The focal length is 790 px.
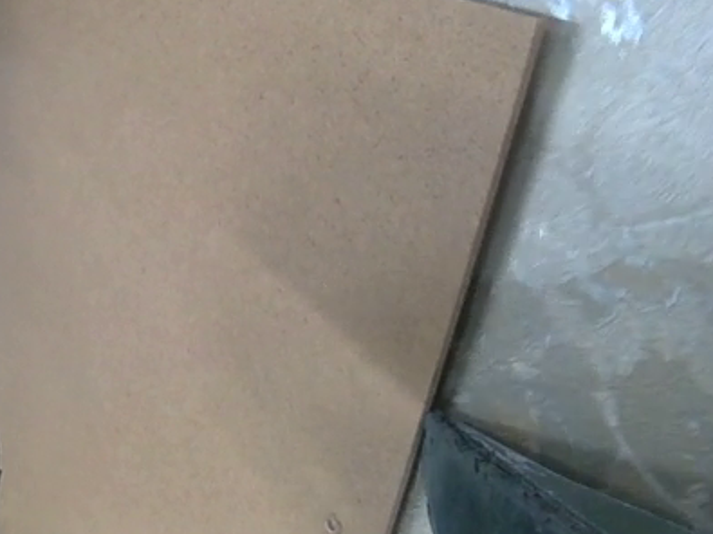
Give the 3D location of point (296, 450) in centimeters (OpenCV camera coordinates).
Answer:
(-1.4, 4.3, 18.4)

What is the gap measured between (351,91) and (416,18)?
0.019 m

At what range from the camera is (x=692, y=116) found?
11.3 cm

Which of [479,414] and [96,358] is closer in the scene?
[479,414]

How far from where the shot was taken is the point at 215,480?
212mm

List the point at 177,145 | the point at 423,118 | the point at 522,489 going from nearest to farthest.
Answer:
the point at 522,489 → the point at 423,118 → the point at 177,145

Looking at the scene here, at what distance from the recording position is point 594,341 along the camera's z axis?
12.8 cm

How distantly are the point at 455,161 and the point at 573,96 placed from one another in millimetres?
23

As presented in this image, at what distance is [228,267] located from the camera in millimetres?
191

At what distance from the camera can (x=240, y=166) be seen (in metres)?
0.181

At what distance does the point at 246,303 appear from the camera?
0.188 metres

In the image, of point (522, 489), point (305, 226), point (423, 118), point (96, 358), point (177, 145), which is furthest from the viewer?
point (96, 358)

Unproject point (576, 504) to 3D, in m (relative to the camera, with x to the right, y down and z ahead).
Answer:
(0.027, 0.030, 0.102)

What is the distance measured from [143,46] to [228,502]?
0.124 m

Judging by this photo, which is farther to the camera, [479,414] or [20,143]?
[20,143]

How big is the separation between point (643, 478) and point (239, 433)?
0.104 metres

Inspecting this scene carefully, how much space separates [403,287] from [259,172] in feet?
0.151

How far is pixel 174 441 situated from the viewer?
0.734ft

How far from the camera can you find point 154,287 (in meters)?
0.217

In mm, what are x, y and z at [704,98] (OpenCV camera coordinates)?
(45, -22, 112)

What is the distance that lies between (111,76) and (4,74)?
3.17 inches

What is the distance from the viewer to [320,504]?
0.593ft

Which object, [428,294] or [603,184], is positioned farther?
[428,294]
